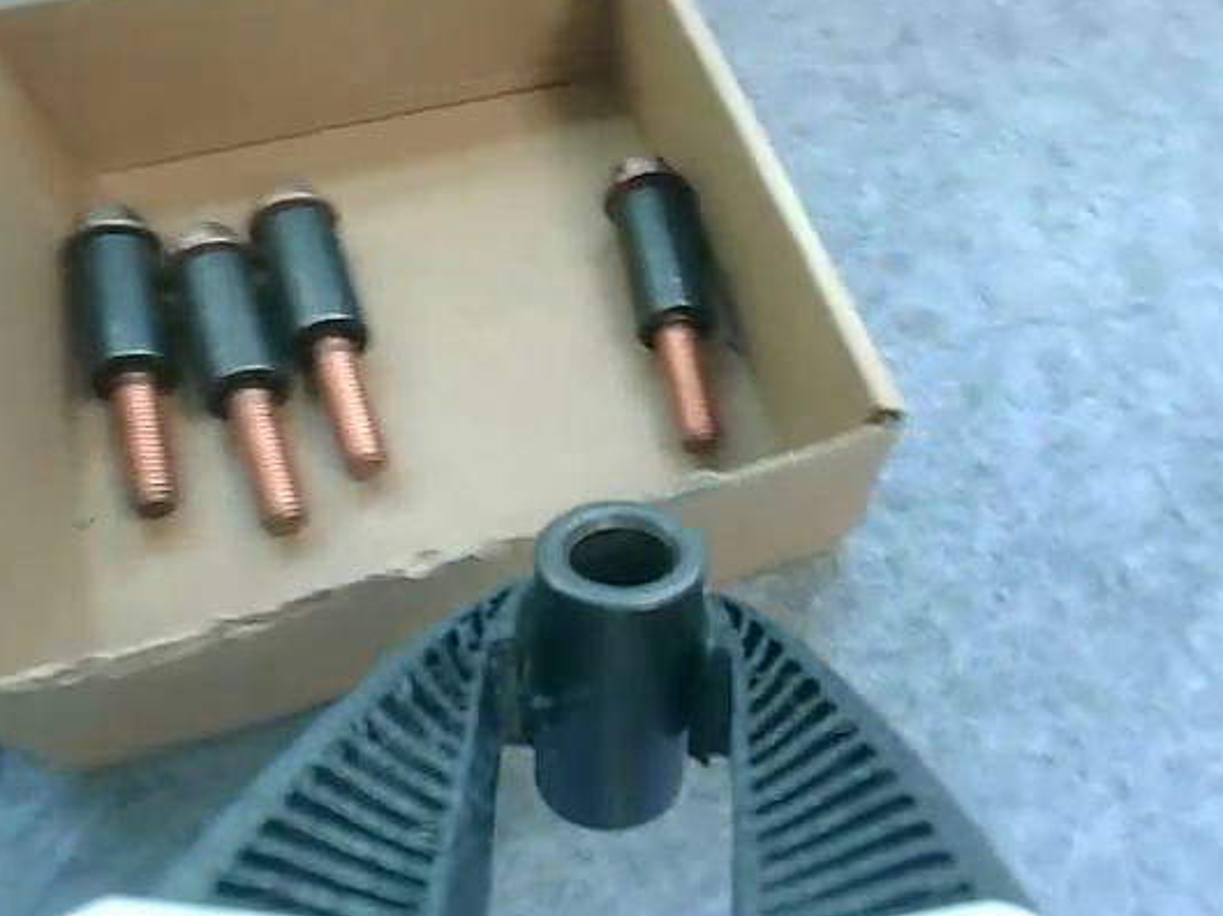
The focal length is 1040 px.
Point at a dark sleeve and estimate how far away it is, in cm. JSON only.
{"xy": [609, 660], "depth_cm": 11.2}
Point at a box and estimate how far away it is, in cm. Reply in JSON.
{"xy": [796, 209], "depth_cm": 19.4}
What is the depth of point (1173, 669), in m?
0.202
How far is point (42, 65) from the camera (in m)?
0.232
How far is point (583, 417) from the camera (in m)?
0.227
